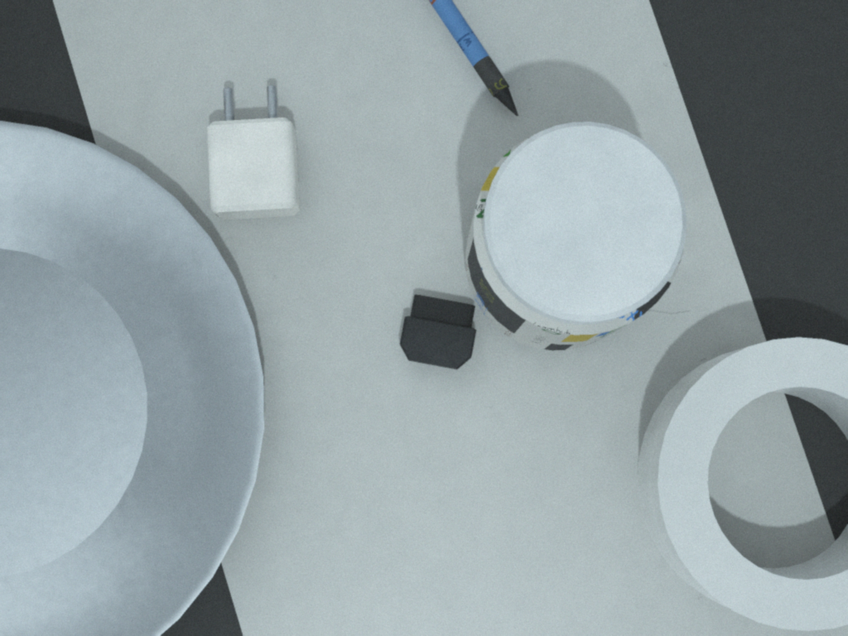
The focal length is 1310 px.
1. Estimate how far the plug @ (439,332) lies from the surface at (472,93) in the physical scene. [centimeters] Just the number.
10.9
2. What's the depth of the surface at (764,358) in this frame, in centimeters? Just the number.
52.4
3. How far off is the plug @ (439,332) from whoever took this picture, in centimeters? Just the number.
56.1
